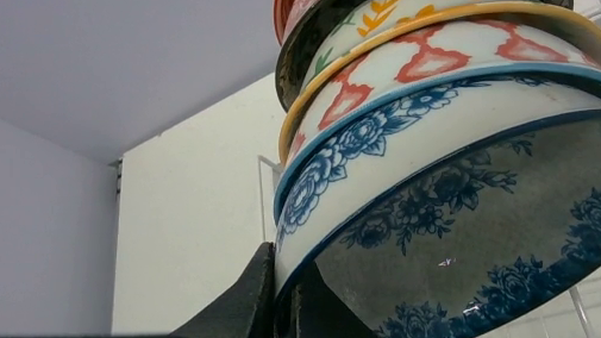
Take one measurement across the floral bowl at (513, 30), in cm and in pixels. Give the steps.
Real span ≈ 8.8 cm
Edges: (291, 107), (592, 23)
Apparent span = √((592 - 291)² + (107 - 23)²) = 313 px
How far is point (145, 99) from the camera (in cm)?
68.8
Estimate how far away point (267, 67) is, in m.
0.660
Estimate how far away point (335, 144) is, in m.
0.115
